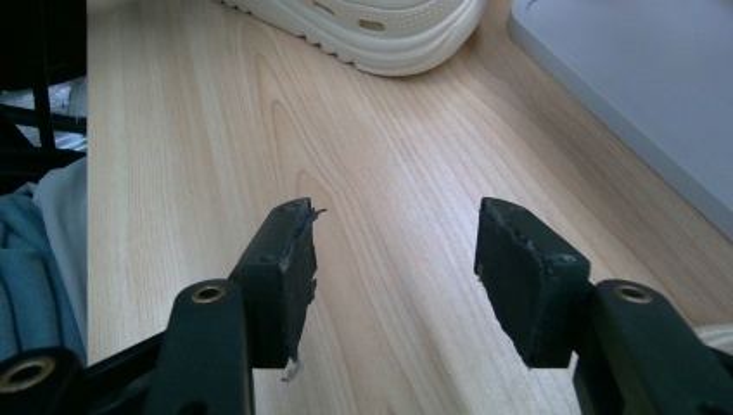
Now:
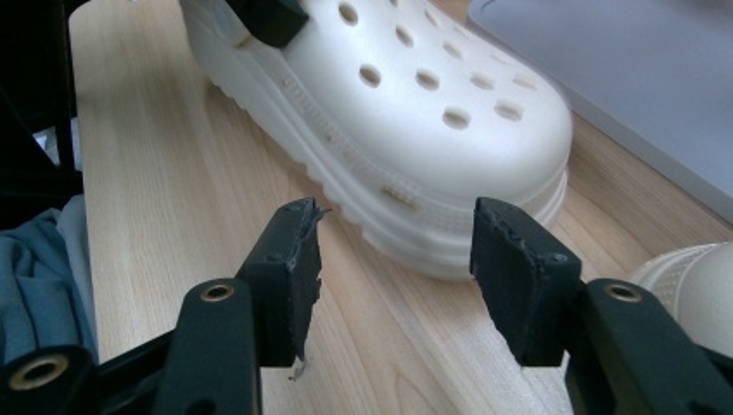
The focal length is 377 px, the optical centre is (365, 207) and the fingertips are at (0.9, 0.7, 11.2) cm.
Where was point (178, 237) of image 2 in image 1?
[177, 231]
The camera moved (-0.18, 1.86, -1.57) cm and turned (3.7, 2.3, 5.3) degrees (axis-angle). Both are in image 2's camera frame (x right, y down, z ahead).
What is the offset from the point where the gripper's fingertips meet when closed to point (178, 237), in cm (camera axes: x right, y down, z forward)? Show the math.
Match in image 1: (177, 231)
Lens distortion: small
Without the rotation = (177, 231) rotated by (-3.7, -2.3, -5.3) degrees = (160, 275)
Parallax in y = 275 − 237 = 38 px
Pixels from centre = 275 − 207 = 68 px
Depth = (focal length × move down − pixels from centre × move ahead) / parallax = (377 × 1.86 − 68 × (-1.57)) / 38 = (701.22 − (-106.76)) / 38 = 807.98 / 38 = 21.3 cm
Right of the camera = (x − centre x) × depth / focal length = (178 − 365) × 21.3 / 377 = -10.6 cm
Down from the camera = (y − centre y) × depth / focal length = (237 − 207) × 21.3 / 377 = 1.7 cm
From the fingertips = (right, down, depth) − fingertips = (-10.6, 1.7, 21.3) − (0.9, 0.7, 11.2) = (-11.5, 1.0, 10.1) cm
If I closed now, would that point be between the fingertips? no
